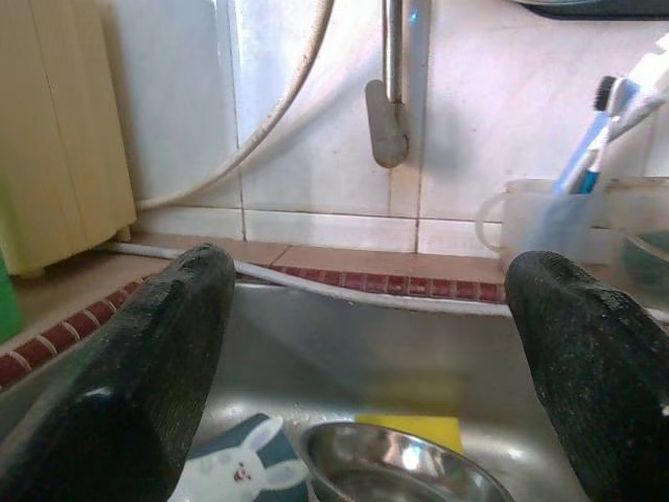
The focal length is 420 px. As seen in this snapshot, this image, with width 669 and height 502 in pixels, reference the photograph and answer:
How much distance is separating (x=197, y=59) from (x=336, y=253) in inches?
9.42

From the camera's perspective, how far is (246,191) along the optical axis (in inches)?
17.75

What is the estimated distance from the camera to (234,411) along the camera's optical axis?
0.390m

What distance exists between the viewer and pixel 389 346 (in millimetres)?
362

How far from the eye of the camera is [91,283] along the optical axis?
1.175 ft

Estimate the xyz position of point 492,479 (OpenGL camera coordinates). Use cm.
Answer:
(11.7, -17.2, -31.0)

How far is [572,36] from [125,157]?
0.450 m

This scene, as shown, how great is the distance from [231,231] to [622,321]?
17.03 inches

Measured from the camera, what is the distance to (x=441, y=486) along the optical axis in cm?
31.0

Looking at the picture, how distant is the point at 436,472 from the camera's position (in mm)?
316

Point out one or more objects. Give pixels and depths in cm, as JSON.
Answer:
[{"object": "steel bowl", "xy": [391, 469], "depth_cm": 31.5}]

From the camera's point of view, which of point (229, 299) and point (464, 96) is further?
point (464, 96)

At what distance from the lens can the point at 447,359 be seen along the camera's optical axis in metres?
0.353

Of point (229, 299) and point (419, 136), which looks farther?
point (419, 136)

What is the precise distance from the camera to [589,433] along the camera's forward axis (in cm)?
6.9

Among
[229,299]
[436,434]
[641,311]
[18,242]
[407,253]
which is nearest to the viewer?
[641,311]

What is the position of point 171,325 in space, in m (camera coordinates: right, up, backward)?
(-0.026, -0.013, -0.066)

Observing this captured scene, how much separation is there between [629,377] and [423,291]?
0.297m
